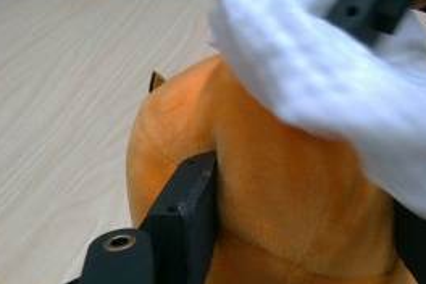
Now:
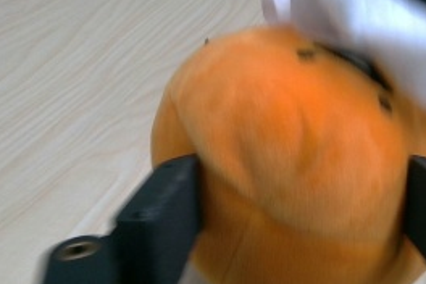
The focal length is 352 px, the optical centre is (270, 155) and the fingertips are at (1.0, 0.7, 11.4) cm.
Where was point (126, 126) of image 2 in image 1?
[101, 171]
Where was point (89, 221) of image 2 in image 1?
[73, 273]
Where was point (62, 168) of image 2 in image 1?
[41, 224]
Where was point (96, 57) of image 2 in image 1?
[64, 105]
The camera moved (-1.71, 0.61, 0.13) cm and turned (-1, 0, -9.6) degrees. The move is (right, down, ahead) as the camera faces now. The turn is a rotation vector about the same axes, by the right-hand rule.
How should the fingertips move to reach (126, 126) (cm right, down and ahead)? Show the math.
Same point in image 1: (101, 171)
Lens distortion: small
With the camera's turn undone = (101, 171) rotated by (1, 0, 9.6) degrees = (101, 136)
Parallax in x = 101 - 126 = -25 px
Pixels from centre = 101 - 270 = -169 px
Depth = (focal length * move right - pixels from centre * move ahead) / parallax = (352 * (-1.71) - (-169) * 0.13) / (-25) = (-601.92 - (-21.97)) / (-25) = -579.95 / (-25) = 23.2 cm
Right of the camera = (x - centre x) * depth / focal length = (126 - 270) * 23.2 / 352 = -9.5 cm
Down from the camera = (y - centre y) * depth / focal length = (126 - 155) * 23.2 / 352 = -1.9 cm
From the fingertips = (right, down, depth) - fingertips = (-9.5, -1.9, 23.2) - (1.0, 0.7, 11.4) = (-10.5, -2.6, 11.8) cm
Would the fingertips close on that exact spot? no
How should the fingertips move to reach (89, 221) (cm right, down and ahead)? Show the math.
Same point in image 1: (73, 273)
Lens distortion: small
With the camera's turn undone = (73, 273) rotated by (1, 0, 9.6) degrees = (58, 232)
Parallax in x = 58 - 89 = -31 px
Pixels from centre = 58 - 270 = -212 px
Depth = (focal length * move right - pixels from centre * move ahead) / parallax = (352 * (-1.71) - (-212) * 0.13) / (-31) = (-601.92 - (-27.56)) / (-31) = -574.36 / (-31) = 18.5 cm
Right of the camera = (x - centre x) * depth / focal length = (89 - 270) * 18.5 / 352 = -9.5 cm
Down from the camera = (y - centre y) * depth / focal length = (221 - 155) * 18.5 / 352 = 3.5 cm
From the fingertips = (right, down, depth) - fingertips = (-9.5, 3.5, 18.5) - (1.0, 0.7, 11.4) = (-10.5, 2.8, 7.1) cm
Would the fingertips close on that exact spot? no
